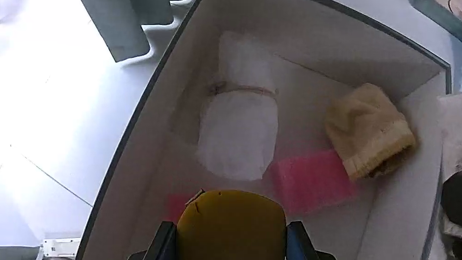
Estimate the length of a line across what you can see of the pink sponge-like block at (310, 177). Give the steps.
Physical size ≈ 4.5 cm
Edges: (303, 155), (321, 208)
Size in the image = sqrt((321 - 303)^2 + (208 - 155)^2) = 56 px
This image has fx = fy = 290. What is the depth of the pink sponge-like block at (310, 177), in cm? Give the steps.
Distance = focal length * physical size / size in the image = 290 * 4.5 / 56 = 23.3 cm
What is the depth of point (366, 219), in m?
0.237
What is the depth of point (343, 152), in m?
0.222
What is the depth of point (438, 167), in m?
0.161
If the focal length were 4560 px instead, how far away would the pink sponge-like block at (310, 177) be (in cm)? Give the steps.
Distance = focal length * physical size / size in the image = 4560 * 4.5 / 56 = 366.4 cm
